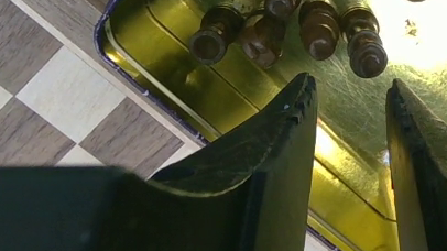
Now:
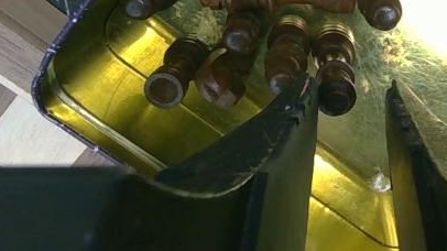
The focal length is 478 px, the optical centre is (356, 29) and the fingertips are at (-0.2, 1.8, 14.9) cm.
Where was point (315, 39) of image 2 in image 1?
[343, 14]
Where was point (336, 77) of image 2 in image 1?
[369, 43]
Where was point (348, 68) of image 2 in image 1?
[377, 38]
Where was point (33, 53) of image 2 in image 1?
[83, 5]
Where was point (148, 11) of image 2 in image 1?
out of view
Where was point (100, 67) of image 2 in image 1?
[143, 25]
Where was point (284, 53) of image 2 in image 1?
[319, 23]
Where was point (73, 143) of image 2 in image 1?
[111, 95]
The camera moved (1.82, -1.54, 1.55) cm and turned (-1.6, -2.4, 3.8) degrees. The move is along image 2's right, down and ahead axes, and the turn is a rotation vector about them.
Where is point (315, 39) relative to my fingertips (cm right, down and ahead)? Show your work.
Same point in image 1: (343, 14)
Lens distortion: small
Without the rotation = (343, 14) rotated by (1.6, 2.4, -3.8) degrees = (362, 1)
Parallax in x = 362 - 315 = 47 px
Pixels from centre = 362 - 356 = 6 px
Depth = (focal length * move right - pixels from centre * move ahead) / parallax = (478 * 1.82 - 6 * 1.55) / 47 = (869.96 - 9.3) / 47 = 860.66 / 47 = 18.3 cm
Right of the camera = (x - centre x) * depth / focal length = (315 - 356) * 18.3 / 478 = -1.6 cm
Down from the camera = (y - centre y) * depth / focal length = (39 - 29) * 18.3 / 478 = 0.4 cm
Offset = (right, down, depth) - fingertips = (-1.6, 0.4, 18.3) - (-0.2, 1.8, 14.9) = (-1.4, -1.4, 3.4) cm
Would the fingertips close on that exact spot? no
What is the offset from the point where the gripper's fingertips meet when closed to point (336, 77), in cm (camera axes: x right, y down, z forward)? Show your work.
Same point in image 1: (369, 43)
Lens distortion: small
Without the rotation = (369, 43) rotated by (1.6, 2.4, -3.8) degrees = (390, 28)
Parallax in x = 390 - 336 = 54 px
Pixels from centre = 390 - 356 = 34 px
Depth = (focal length * move right - pixels from centre * move ahead) / parallax = (478 * 1.82 - 34 * 1.55) / 54 = (869.96 - 52.7) / 54 = 817.26 / 54 = 15.1 cm
Right of the camera = (x - centre x) * depth / focal length = (336 - 356) * 15.1 / 478 = -0.6 cm
Down from the camera = (y - centre y) * depth / focal length = (77 - 29) * 15.1 / 478 = 1.5 cm
Offset = (right, down, depth) - fingertips = (-0.6, 1.5, 15.1) - (-0.2, 1.8, 14.9) = (-0.4, -0.3, 0.2) cm
Would the fingertips close on that exact spot? yes
